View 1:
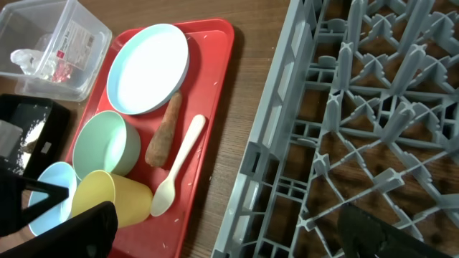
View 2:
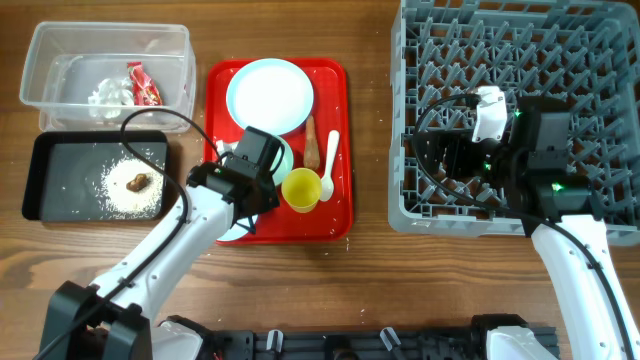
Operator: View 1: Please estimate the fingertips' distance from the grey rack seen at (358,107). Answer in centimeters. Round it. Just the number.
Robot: 21
